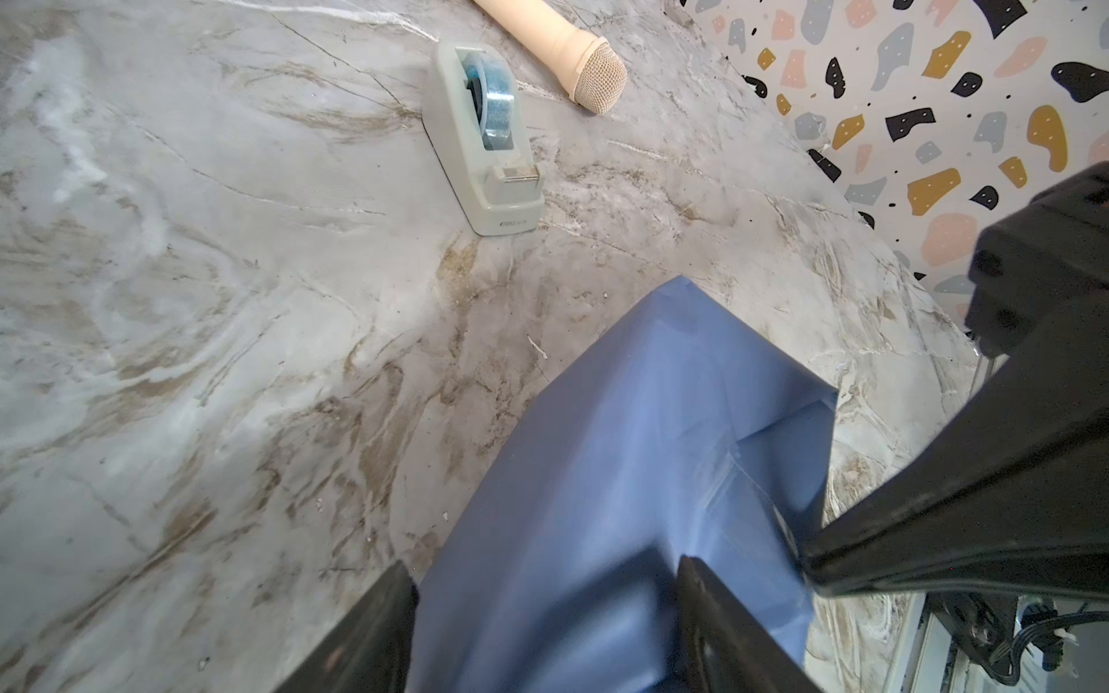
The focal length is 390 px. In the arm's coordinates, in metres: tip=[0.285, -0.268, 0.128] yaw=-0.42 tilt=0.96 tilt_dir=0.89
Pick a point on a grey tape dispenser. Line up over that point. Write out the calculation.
Grey tape dispenser: pixel (486, 131)
Spot straight below the gripper: (543, 590)
Error right in the image ~ -0.013 m
Error up in the image ~ 0.245 m
Image right, in the arm's axes = (cos(yaw), sin(yaw)) = (cos(-0.42), sin(-0.42)) = (0.913, -0.408)
Image up, in the arm's axes = (-sin(yaw), cos(yaw)) = (0.408, 0.913)
Move = error right * image right + error up * image up = -0.013 * (0.913, -0.408) + 0.245 * (0.408, 0.913) = (0.088, 0.229) m
New position = tip + move = (0.285, -0.268) + (0.088, 0.229) = (0.373, -0.039) m
Distance to move = sqrt(0.088**2 + 0.229**2) = 0.245 m
Lined up to begin with (within 0.02 m)? 0.245 >= 0.02, so no
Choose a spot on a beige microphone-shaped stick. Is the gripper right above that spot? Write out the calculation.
Beige microphone-shaped stick: pixel (558, 42)
Spot straight below the gripper: (543, 590)
Error right in the image ~ 0.042 m
Error up in the image ~ 0.384 m
Image right, in the arm's axes = (cos(yaw), sin(yaw)) = (cos(-0.42), sin(-0.42)) = (0.913, -0.408)
Image up, in the arm's axes = (-sin(yaw), cos(yaw)) = (0.408, 0.913)
Move = error right * image right + error up * image up = 0.042 * (0.913, -0.408) + 0.384 * (0.408, 0.913) = (0.195, 0.333) m
New position = tip + move = (0.285, -0.268) + (0.195, 0.333) = (0.480, 0.065) m
Distance to move = sqrt(0.195**2 + 0.333**2) = 0.386 m
Lined up (within 0.02 m)? 0.386 >= 0.02, so no
